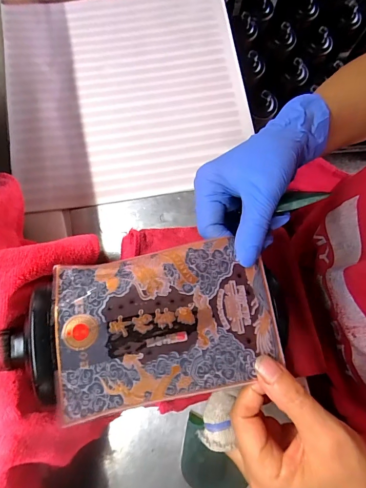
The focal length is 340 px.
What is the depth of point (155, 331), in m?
0.20
